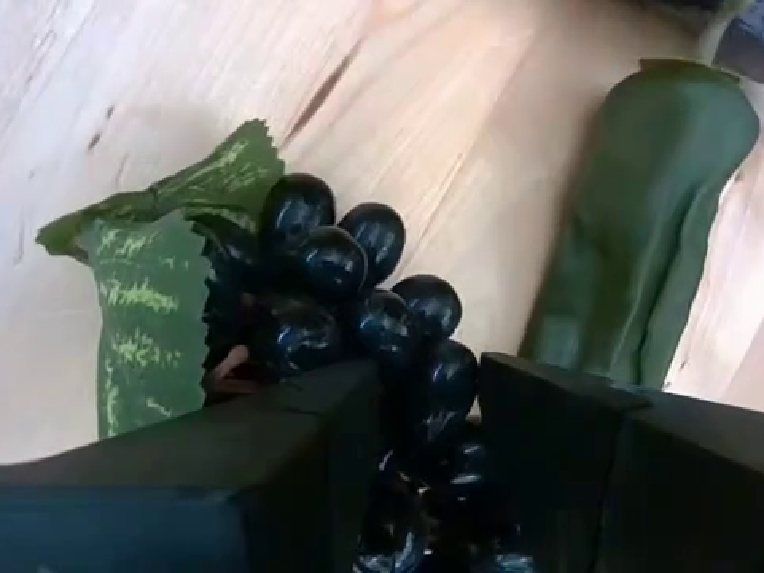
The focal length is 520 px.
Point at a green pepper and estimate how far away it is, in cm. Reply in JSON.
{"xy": [677, 121], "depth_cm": 13.7}
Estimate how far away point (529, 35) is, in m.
0.145
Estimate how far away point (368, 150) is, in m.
0.133
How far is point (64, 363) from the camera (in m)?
0.113
